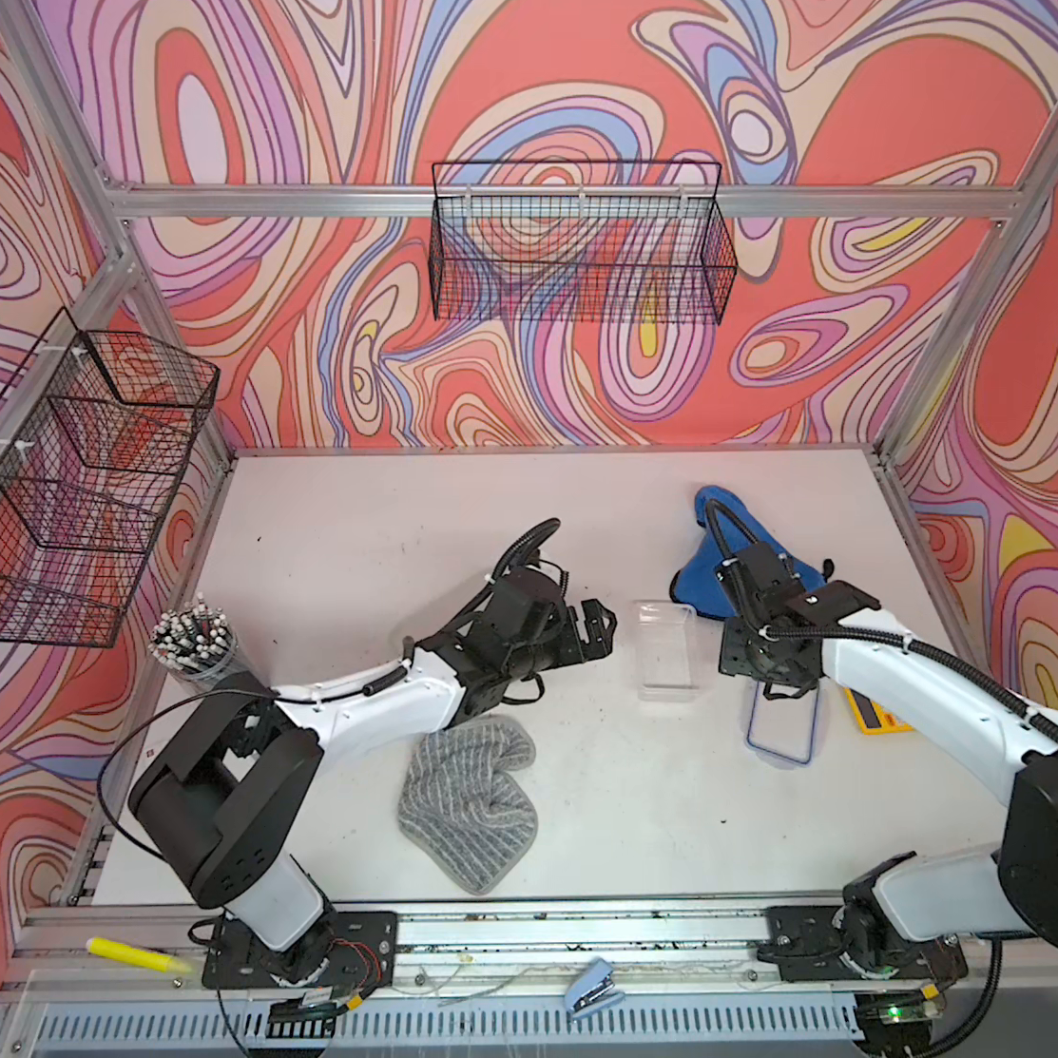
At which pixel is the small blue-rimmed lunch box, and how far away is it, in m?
(779, 754), 0.882 m
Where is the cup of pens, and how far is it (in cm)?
(204, 644), 78.1 cm
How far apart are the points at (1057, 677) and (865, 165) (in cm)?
69.5
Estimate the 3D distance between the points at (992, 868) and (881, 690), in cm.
13.6
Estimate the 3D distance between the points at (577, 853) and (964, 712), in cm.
48.5
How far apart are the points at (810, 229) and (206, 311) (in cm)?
87.9
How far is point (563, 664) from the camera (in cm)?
78.5
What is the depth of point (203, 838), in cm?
44.2
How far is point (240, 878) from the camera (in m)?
0.449
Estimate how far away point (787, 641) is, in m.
0.621
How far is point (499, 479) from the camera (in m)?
1.250
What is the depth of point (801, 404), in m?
1.203
